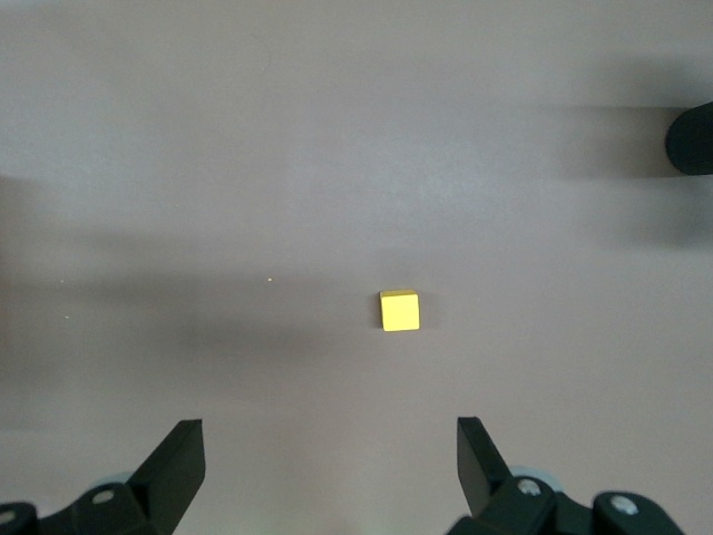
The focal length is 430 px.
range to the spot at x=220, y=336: 25.7 in
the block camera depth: 23.4 in
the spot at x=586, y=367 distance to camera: 25.7 in
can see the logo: no
